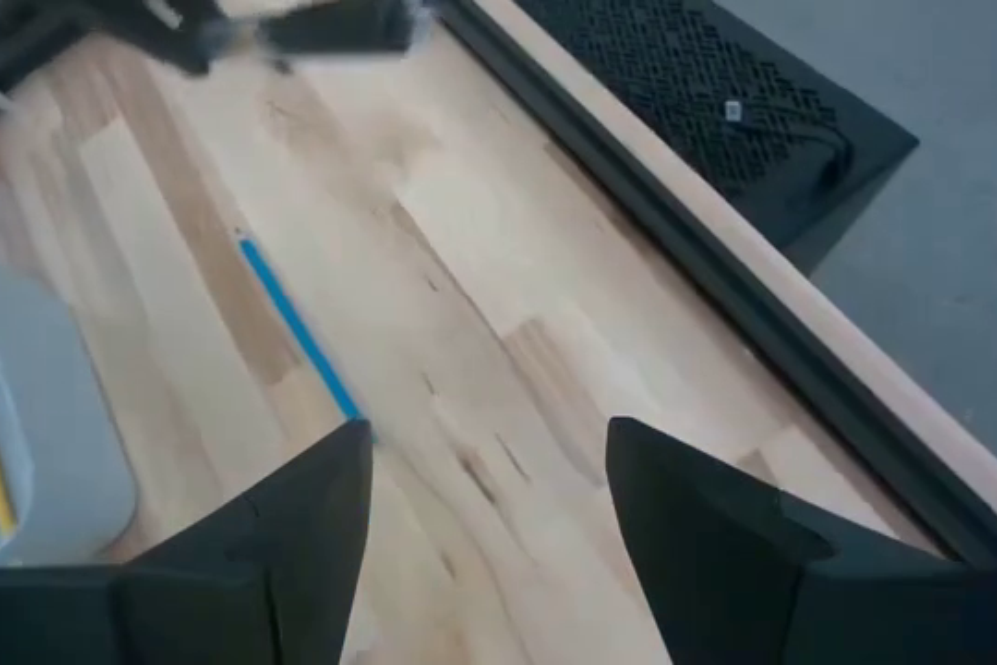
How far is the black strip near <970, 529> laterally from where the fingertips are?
From here, 20.9cm right.

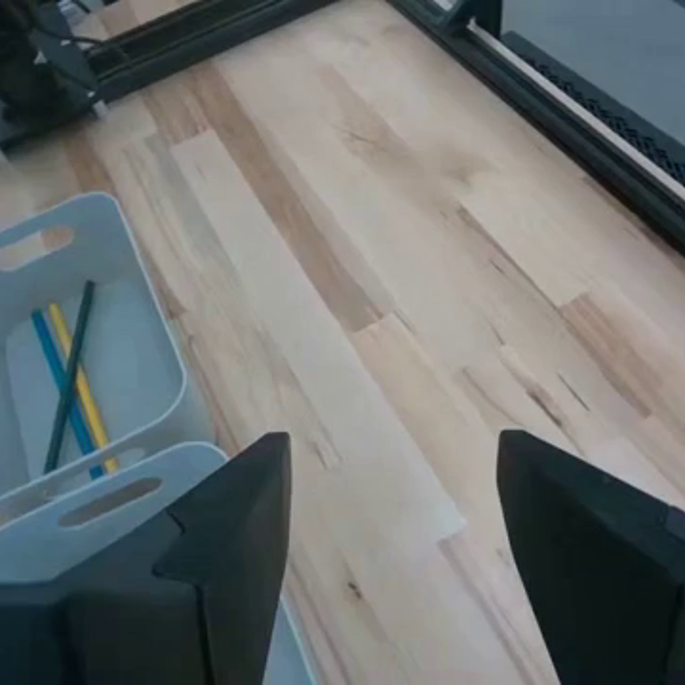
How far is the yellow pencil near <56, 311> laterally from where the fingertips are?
From here, 22.3cm left.

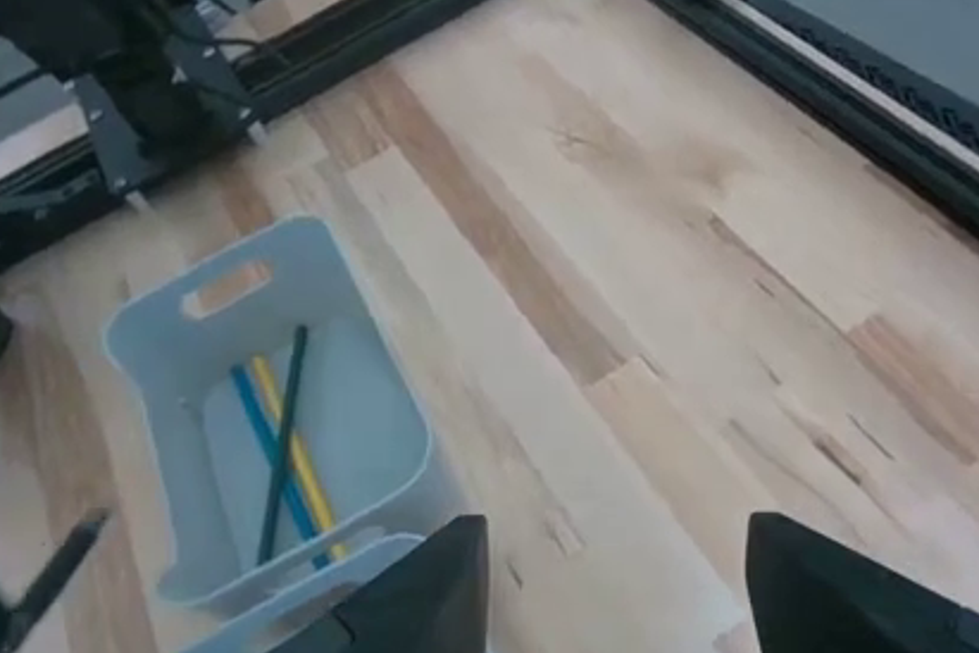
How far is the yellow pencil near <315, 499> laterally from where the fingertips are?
From here, 13.6cm left.

